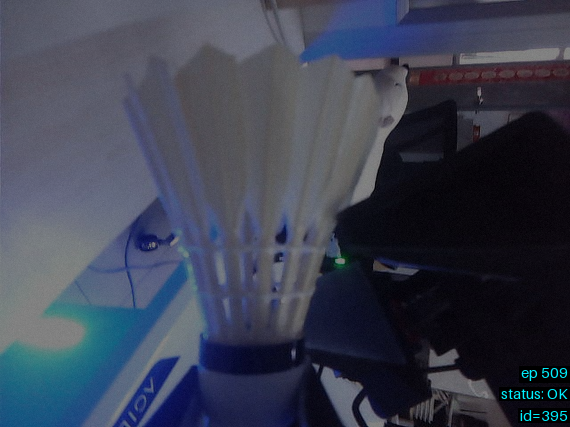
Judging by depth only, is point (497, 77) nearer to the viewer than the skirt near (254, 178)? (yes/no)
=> no
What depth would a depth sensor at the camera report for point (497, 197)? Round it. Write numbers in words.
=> twelve centimetres
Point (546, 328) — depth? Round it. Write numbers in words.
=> fifteen centimetres
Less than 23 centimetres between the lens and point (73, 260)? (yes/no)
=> no
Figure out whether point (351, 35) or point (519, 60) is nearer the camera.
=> point (351, 35)
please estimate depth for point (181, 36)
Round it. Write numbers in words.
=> thirty-eight centimetres
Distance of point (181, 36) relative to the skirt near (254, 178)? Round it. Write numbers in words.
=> thirty-four centimetres
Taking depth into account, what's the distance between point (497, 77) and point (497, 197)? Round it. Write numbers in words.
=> two hundred fifty centimetres
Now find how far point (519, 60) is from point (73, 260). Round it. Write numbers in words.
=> two hundred sixty-nine centimetres
